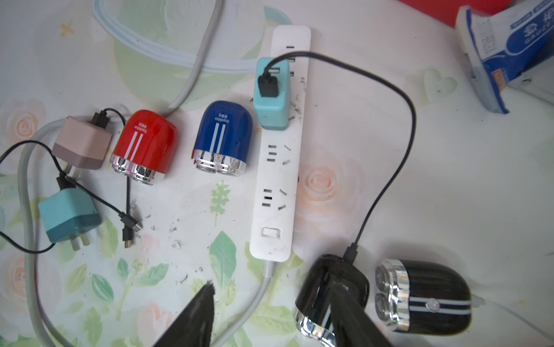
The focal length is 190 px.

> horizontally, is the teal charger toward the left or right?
Left
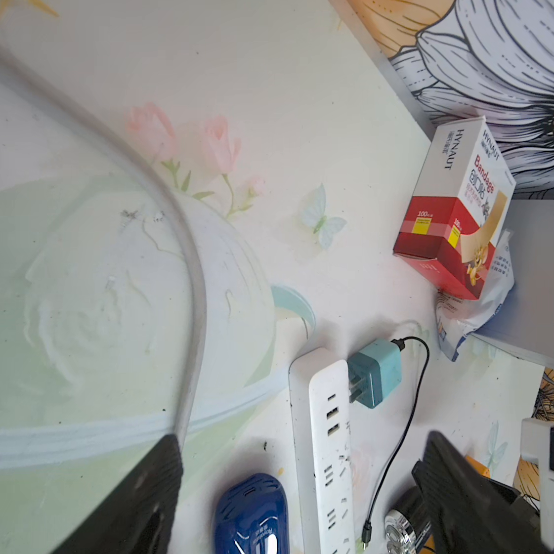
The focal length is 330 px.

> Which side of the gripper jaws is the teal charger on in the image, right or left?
Right
